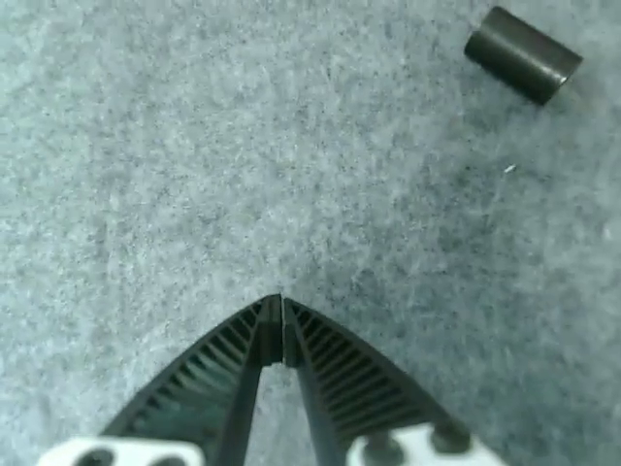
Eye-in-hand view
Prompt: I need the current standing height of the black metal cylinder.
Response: 17mm

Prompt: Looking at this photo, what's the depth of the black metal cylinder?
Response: 144mm

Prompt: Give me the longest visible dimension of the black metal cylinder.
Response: 33mm

